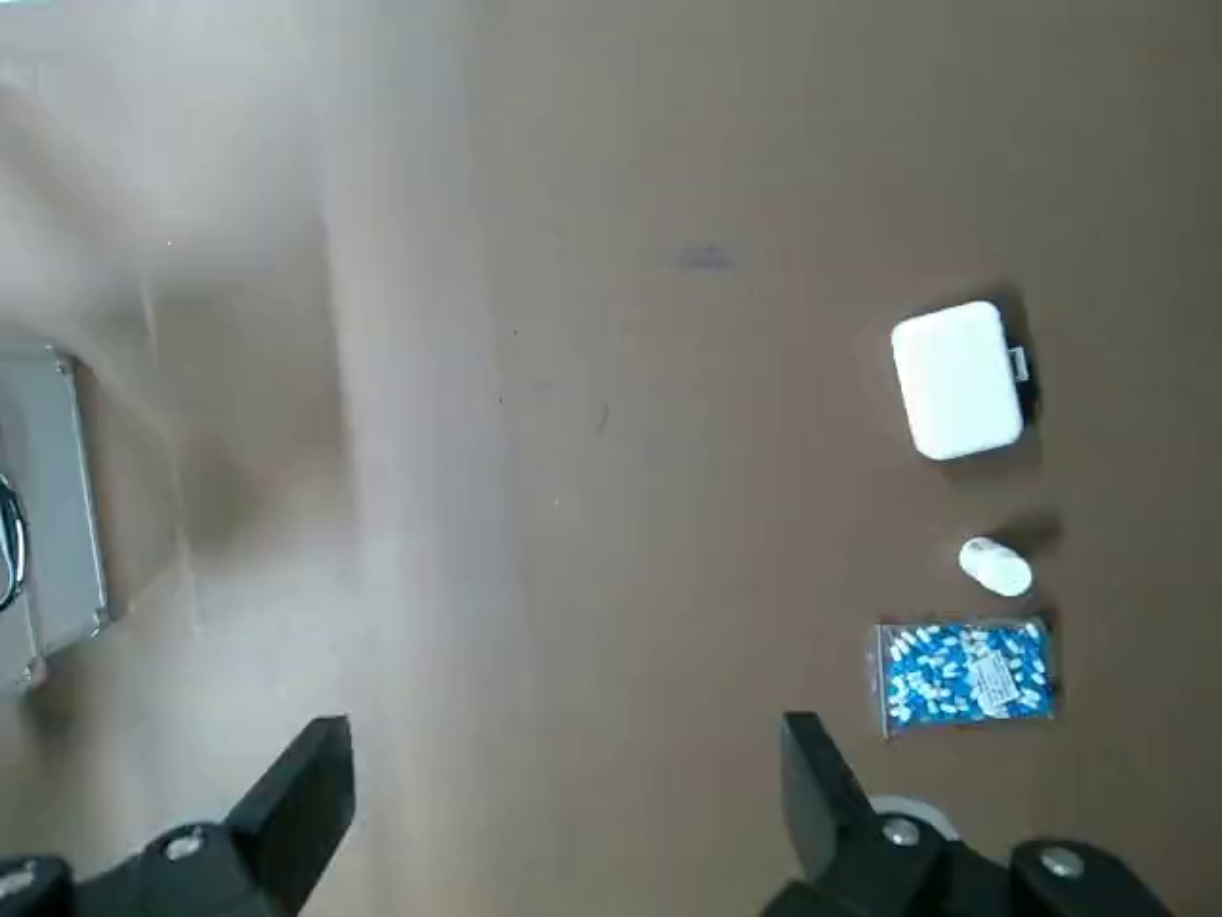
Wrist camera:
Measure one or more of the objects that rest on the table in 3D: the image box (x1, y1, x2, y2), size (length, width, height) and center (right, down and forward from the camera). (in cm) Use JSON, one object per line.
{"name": "white square box", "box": [892, 300, 1027, 460], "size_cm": [10.8, 8.6, 3.2], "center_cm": [26.2, -5.9, 55.5]}
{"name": "small white bottle", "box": [959, 537, 1033, 598], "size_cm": [3.4, 3.2, 5.4], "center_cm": [29.0, 8.1, 55.9]}

